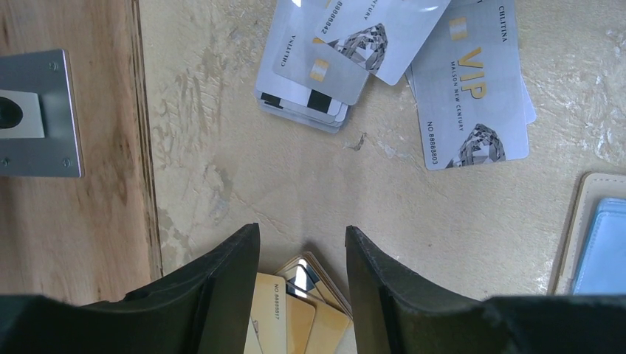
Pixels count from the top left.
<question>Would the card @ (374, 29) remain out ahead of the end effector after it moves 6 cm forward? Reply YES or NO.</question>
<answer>YES</answer>
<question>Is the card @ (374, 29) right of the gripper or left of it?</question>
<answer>For the card @ (374, 29), it's right.</answer>
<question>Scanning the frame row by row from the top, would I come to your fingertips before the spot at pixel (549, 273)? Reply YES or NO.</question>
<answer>YES.</answer>
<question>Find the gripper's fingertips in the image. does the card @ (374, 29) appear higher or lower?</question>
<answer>The card @ (374, 29) is higher in the image.</answer>
